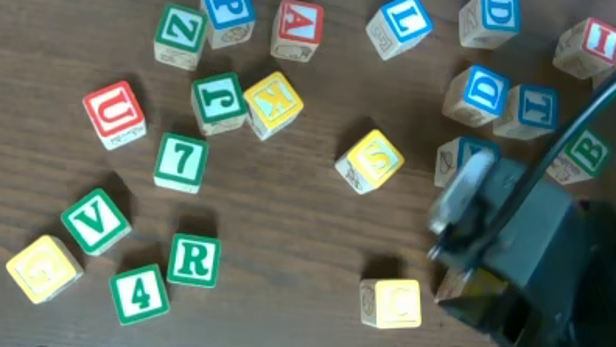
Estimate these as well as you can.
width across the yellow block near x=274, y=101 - 1.2 in
